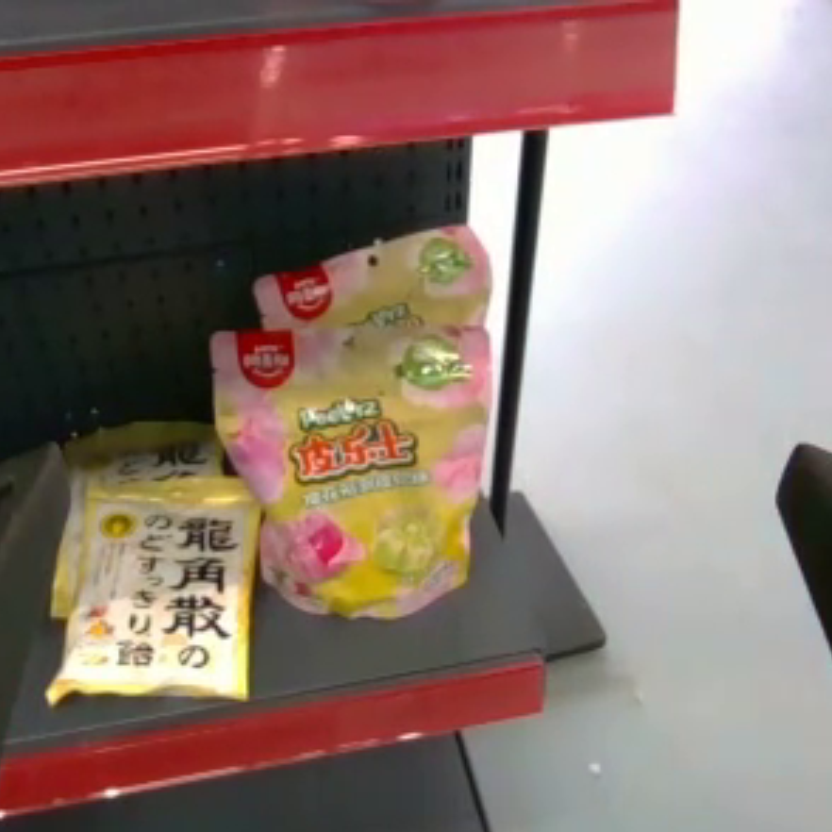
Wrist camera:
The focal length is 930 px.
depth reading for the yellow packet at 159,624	24.8 inches.
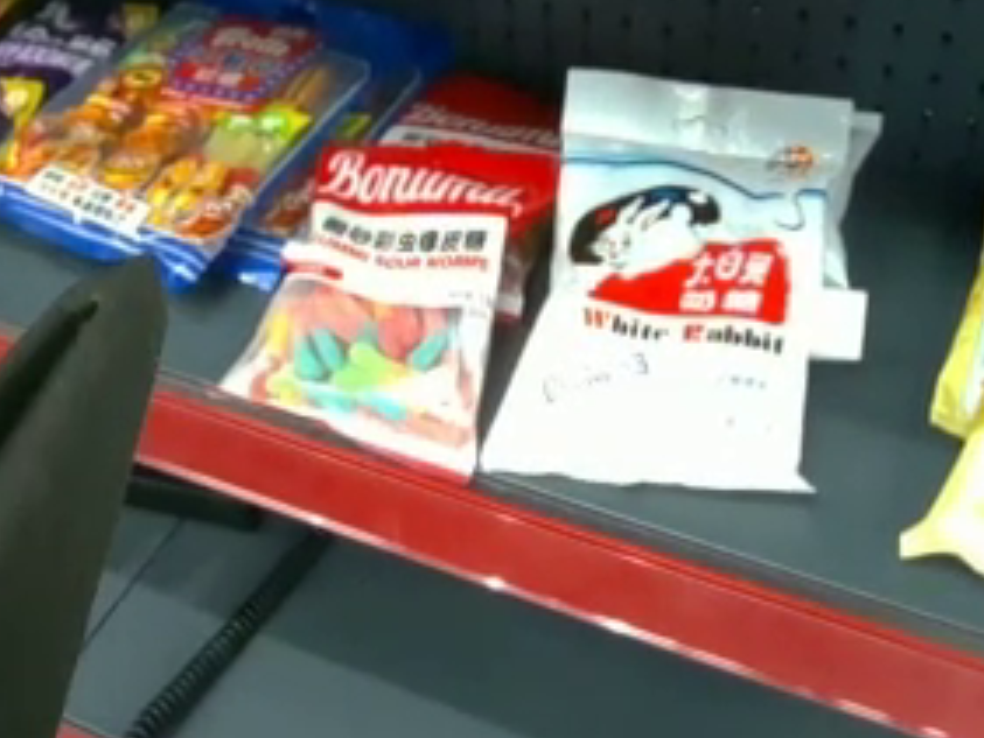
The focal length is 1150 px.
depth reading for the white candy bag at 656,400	19.5 inches.
